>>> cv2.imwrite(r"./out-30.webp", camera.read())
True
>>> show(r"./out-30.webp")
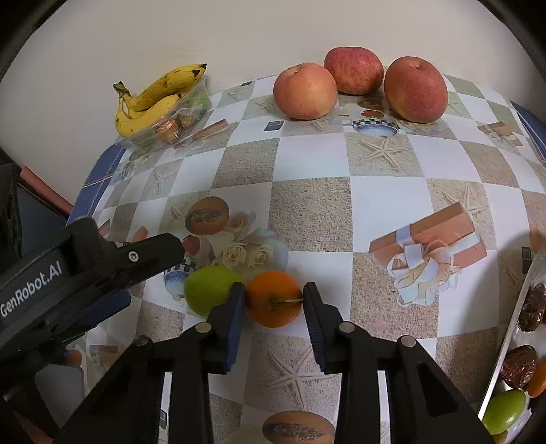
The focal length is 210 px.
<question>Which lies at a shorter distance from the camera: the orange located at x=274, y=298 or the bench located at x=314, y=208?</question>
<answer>orange</answer>
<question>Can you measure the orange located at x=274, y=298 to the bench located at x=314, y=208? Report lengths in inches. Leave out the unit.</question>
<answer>3.1</answer>
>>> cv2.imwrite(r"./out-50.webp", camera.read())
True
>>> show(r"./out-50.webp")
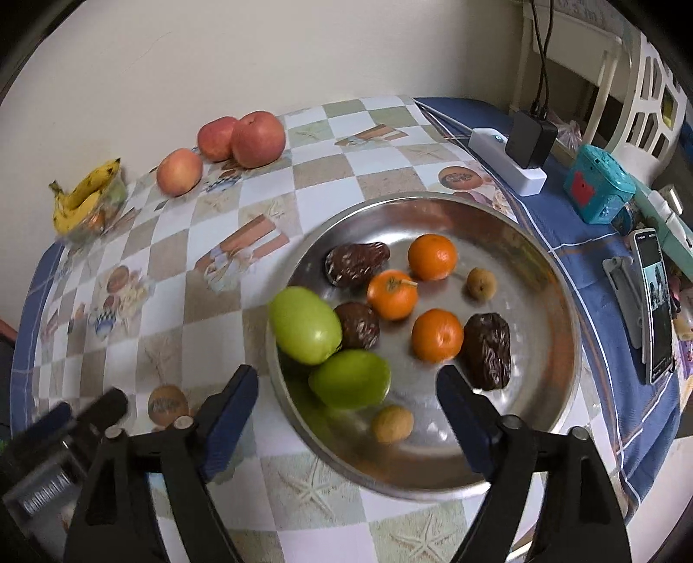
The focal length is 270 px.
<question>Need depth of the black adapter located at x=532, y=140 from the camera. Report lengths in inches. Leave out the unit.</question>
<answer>7.7</answer>
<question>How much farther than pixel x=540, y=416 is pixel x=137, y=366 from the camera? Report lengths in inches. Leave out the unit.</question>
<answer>2.6</answer>
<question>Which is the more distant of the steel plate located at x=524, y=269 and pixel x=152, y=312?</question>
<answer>pixel x=152, y=312</answer>
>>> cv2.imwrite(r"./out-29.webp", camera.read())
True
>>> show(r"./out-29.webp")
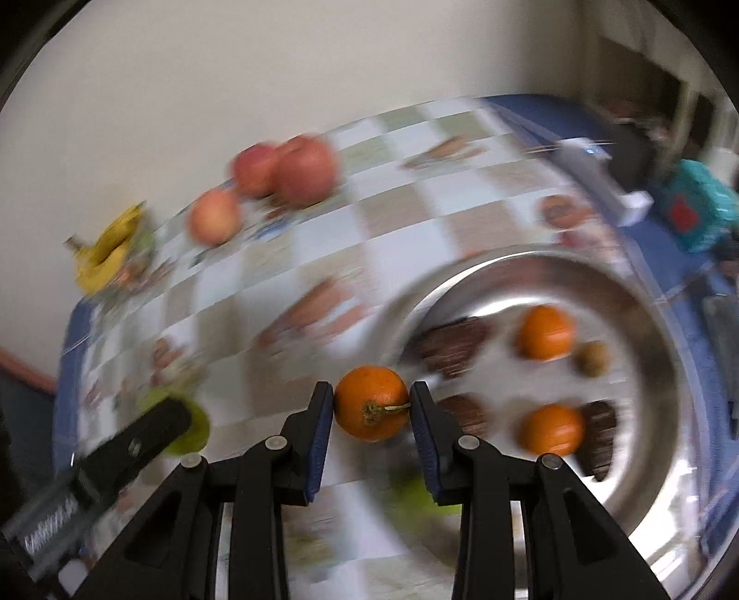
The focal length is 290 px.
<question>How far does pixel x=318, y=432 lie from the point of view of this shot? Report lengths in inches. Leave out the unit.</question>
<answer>3.3</answer>
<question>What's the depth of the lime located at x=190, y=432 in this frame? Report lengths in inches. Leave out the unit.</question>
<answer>4.1</answer>
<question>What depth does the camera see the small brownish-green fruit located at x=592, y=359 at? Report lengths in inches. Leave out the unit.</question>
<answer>5.6</answer>
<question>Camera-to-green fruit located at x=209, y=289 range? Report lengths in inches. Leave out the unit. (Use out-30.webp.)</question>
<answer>4.8</answer>
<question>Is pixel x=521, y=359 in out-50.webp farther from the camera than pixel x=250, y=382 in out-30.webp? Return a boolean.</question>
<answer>True</answer>
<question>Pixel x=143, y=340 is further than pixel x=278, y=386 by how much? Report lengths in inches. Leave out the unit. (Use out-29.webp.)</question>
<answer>2.8</answer>
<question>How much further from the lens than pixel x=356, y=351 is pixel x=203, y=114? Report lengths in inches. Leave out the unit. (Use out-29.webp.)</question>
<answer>2.6</answer>
